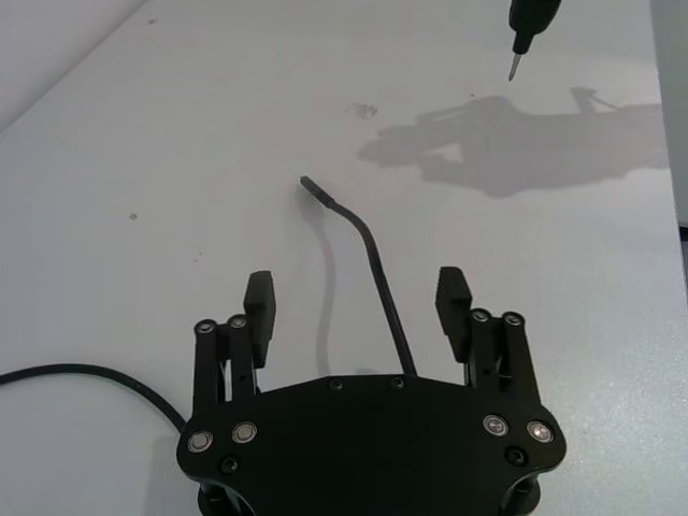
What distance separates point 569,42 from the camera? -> 40.5 centimeters, roughly.
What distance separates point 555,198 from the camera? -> 28.3 centimeters, roughly.
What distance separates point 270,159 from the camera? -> 31.1 centimeters, roughly.
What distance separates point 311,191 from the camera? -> 28.7 centimeters, roughly.
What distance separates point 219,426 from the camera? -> 10.3 centimeters, roughly.
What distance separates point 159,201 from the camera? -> 29.0 centimeters, roughly.
